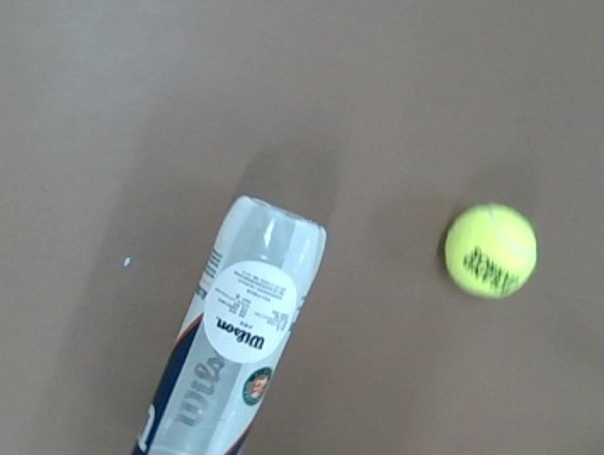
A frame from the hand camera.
The spot at (538, 132) — depth? Give it in cm. Format: JSON
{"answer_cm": 54.1}
what depth is the spot at (126, 222) at
Give it in cm. Format: JSON
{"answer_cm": 48.1}
In three-dimensional space, how far apart are the spot at (569, 242) and the spot at (7, 186)? Give it in cm. Format: JSON
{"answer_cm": 44.9}
How much further away from here is the spot at (569, 242) than the spot at (7, 186)? Give it in cm. Format: JSON
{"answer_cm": 10.5}
Need depth of the spot at (475, 74) from the camera. Give it in cm. Format: JSON
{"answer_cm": 52.1}
Depth of the spot at (392, 123) from the viewer? Give it in cm. Format: JSON
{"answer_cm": 51.3}
The spot at (249, 57) — depth? Give it in cm. Format: JSON
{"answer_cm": 48.1}
